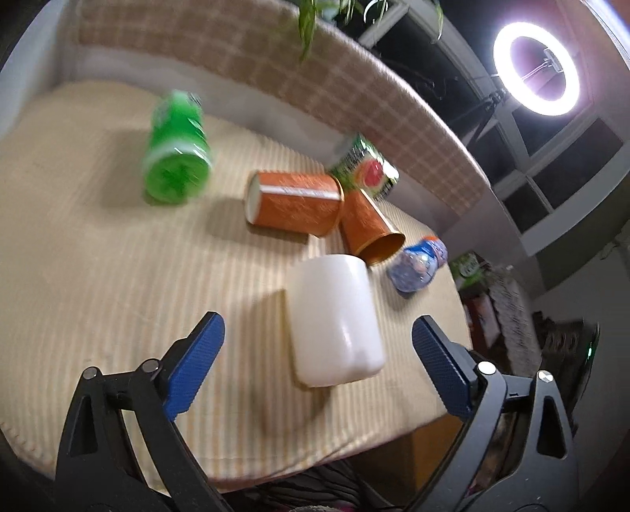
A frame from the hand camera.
How far is pixel <290, 368> from where the picture was taken? Give it in millimetres. No need to be exact. Answer in JSON.
=> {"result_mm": 187}
How far is the plain white cylindrical cup located at <334, 319> from where the picture was taken? Give it in millimetres. No need to be exact. Answer in JSON.
=> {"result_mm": 163}
How far is pixel <328, 42> from where the picture was taken? Give it in millimetres. No need to be exact. Answer in JSON.
=> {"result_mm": 232}
How far is the green plastic bottle located at <177, 161> from where the picture was taken? Give it in millimetres. No need to be exact. Answer in JSON.
=> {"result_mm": 162}
How far is the blue-labelled crushed bottle located at <417, 264> from where the picture was taken? Give it in millimetres. No need to be exact. Answer in JSON.
=> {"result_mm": 302}
How far is pixel <443, 167> from where the picture was taken? Give it in millimetres. No need to be exact. Answer in JSON.
=> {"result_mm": 435}
How far from the camera would you say pixel <268, 220> is? Give it in millimetres. No need to be exact. Answer in JSON.
=> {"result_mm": 221}
What's the z-distance of pixel <118, 156> from the camera? Give it in millimetres. No need to be exact. Answer in JSON.
=> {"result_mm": 172}
